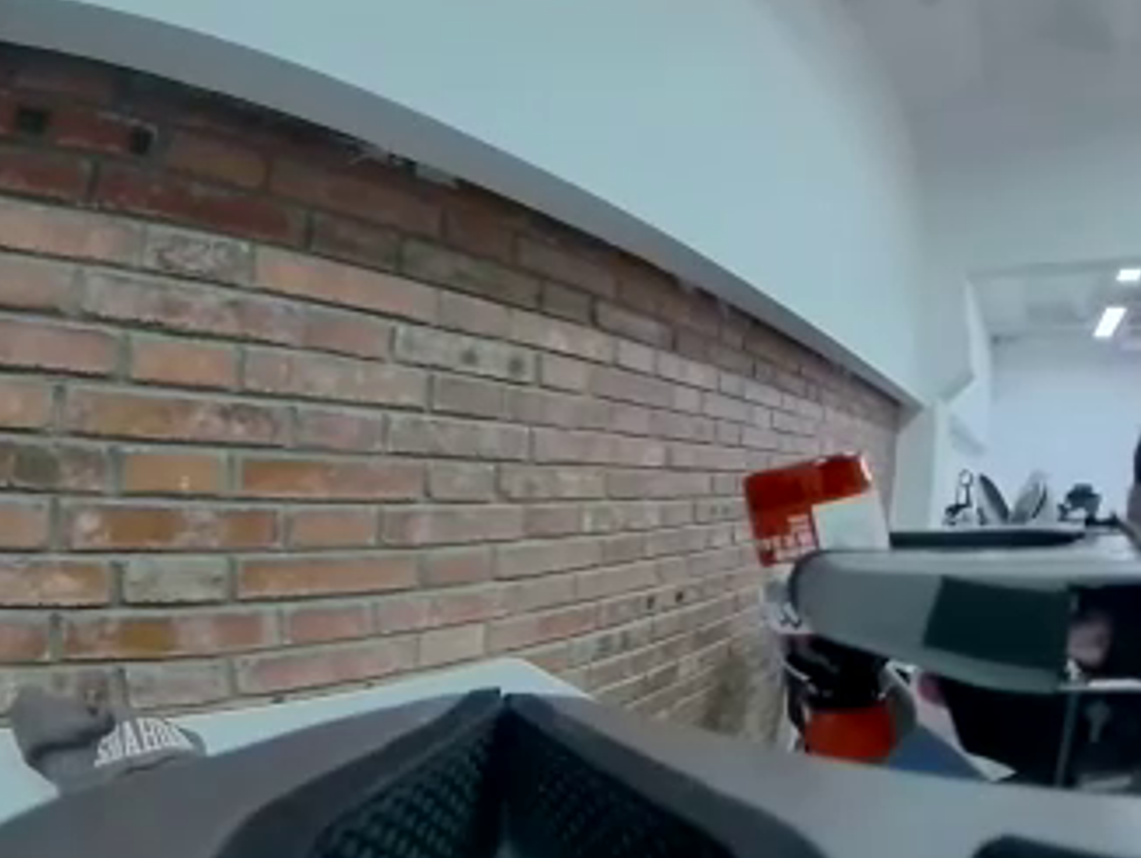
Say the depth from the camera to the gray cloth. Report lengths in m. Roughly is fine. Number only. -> 0.31
